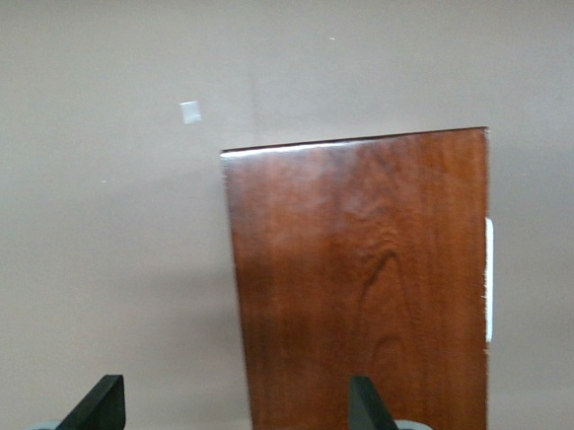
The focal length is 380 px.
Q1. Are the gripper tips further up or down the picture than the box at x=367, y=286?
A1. down

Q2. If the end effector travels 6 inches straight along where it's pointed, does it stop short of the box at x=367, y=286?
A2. yep

